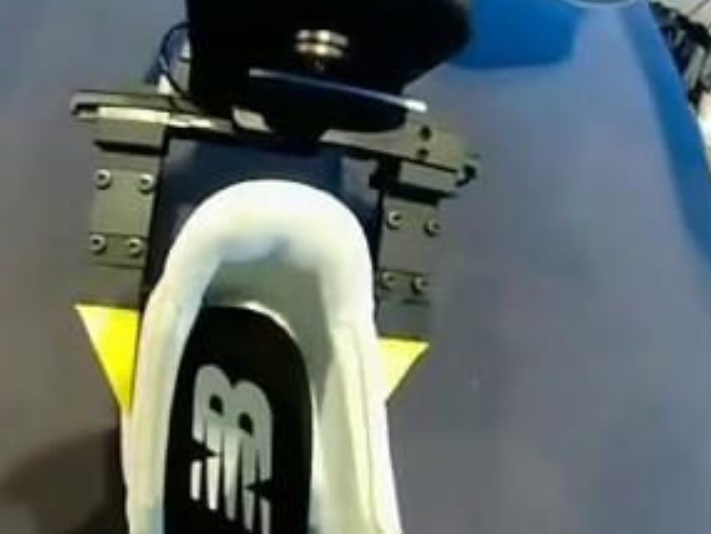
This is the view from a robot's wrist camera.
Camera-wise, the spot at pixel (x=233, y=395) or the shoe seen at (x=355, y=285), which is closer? the shoe seen at (x=355, y=285)
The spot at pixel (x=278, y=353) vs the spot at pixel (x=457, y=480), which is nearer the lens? the spot at pixel (x=278, y=353)
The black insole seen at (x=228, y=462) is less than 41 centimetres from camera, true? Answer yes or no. yes
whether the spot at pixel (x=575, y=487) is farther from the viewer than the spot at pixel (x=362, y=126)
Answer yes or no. yes
